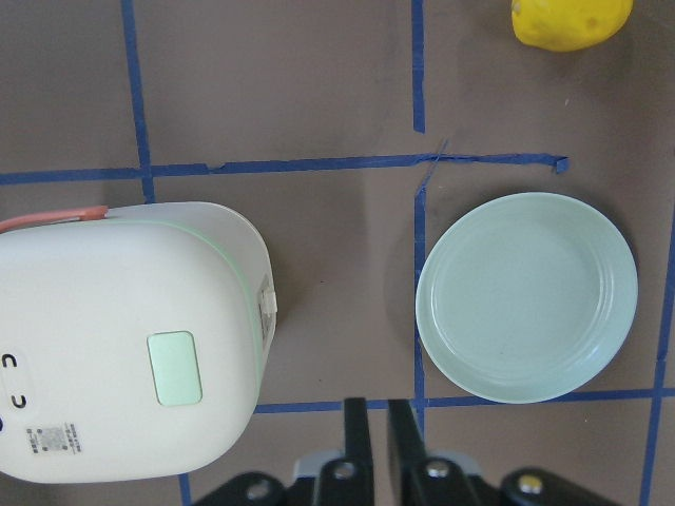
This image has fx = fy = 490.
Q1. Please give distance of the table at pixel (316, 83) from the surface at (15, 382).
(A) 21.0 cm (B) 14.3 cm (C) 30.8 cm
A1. (C) 30.8 cm

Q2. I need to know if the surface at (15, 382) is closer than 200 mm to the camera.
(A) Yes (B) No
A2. (B) No

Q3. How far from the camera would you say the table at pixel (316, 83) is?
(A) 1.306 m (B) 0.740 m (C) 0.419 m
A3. (C) 0.419 m

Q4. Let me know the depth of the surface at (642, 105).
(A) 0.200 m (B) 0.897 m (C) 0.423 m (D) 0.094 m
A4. (C) 0.423 m

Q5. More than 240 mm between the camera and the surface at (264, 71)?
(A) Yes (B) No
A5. (A) Yes

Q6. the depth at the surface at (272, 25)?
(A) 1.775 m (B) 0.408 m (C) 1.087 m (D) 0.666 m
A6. (B) 0.408 m

